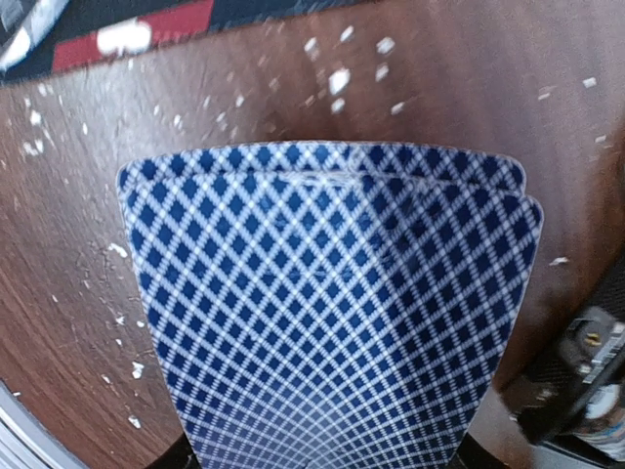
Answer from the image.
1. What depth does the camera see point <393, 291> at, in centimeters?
~5.2 centimetres
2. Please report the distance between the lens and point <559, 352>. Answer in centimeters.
~10.5 centimetres
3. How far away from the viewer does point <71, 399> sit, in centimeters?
~10.1 centimetres
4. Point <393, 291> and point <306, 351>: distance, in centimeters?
~1.8 centimetres
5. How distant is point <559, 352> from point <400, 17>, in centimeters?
~13.4 centimetres
